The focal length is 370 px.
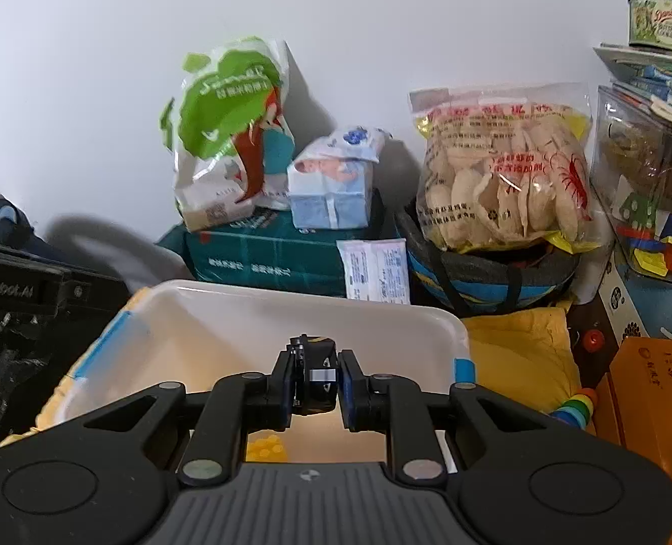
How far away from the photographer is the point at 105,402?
24.5 cm

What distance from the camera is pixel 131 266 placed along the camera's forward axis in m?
0.945

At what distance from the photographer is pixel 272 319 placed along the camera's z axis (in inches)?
12.51

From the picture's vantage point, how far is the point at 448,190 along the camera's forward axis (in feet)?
1.403

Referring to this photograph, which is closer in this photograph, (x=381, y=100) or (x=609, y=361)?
(x=609, y=361)

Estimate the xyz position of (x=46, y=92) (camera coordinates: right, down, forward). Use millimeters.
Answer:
(-725, -461, 658)

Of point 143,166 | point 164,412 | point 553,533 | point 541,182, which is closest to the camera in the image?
point 553,533

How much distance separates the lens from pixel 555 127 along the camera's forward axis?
38.8cm

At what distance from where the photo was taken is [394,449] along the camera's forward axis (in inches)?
2.50

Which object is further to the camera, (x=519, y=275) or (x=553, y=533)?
(x=519, y=275)

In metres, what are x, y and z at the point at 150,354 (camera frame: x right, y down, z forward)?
(-0.169, 0.075, 0.308)

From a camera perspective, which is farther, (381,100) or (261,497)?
(381,100)

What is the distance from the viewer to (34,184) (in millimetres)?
855

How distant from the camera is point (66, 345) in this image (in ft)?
2.140

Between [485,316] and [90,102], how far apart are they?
89.0 centimetres

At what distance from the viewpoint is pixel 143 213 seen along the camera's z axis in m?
0.818

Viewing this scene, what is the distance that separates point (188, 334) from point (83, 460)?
0.313m

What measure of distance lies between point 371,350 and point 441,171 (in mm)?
256

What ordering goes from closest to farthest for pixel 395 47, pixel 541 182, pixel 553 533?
pixel 553 533, pixel 541 182, pixel 395 47

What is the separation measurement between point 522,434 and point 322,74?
0.596 m

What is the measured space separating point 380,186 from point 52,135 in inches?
33.62

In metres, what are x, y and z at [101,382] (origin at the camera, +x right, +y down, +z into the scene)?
(-0.184, 0.088, 0.245)

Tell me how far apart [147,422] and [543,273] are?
423 mm
